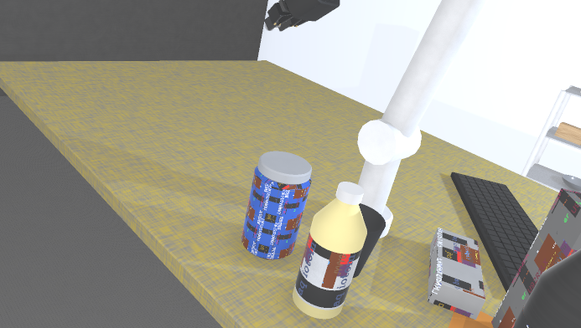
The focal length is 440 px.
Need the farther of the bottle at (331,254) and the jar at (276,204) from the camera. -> jar
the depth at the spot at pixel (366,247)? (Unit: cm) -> 59.7
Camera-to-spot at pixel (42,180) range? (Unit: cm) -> 204.0
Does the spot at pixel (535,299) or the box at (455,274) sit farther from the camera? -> box at (455,274)
